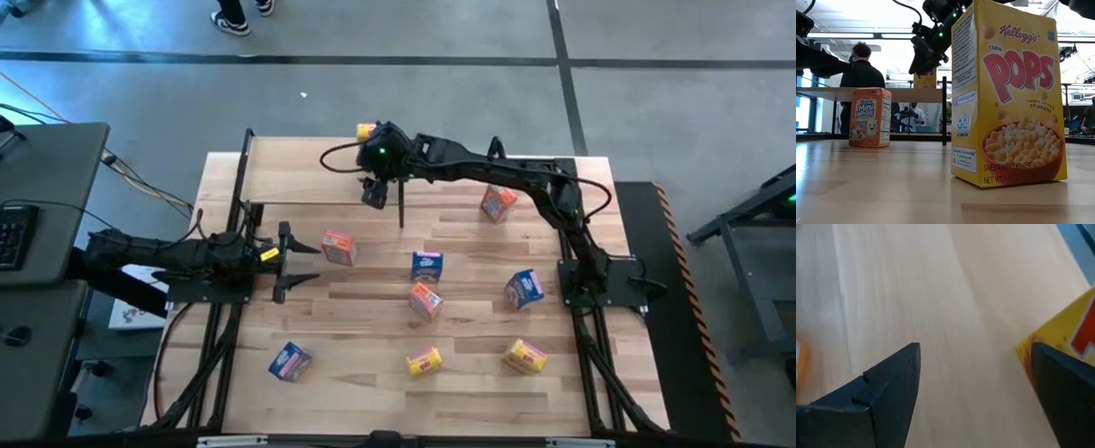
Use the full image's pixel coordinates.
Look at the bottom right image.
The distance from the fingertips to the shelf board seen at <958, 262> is 10.4 centimeters.
